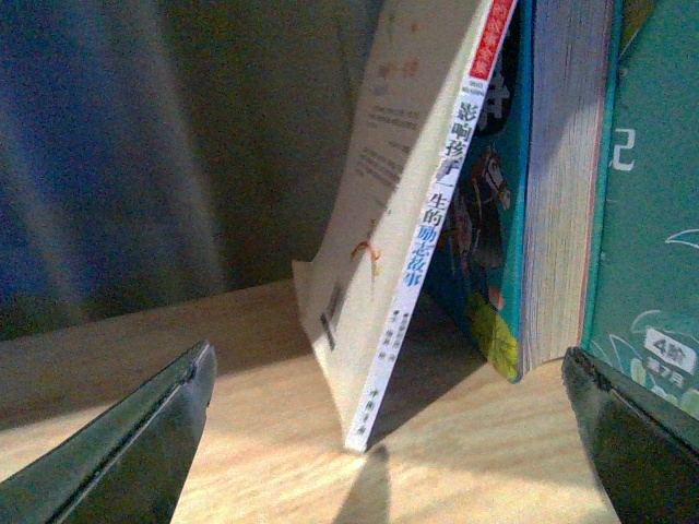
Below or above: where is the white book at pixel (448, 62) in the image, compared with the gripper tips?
above

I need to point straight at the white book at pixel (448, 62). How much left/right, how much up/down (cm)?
2.4 cm right and 5.7 cm up

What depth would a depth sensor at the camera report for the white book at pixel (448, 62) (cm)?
~14.3 cm

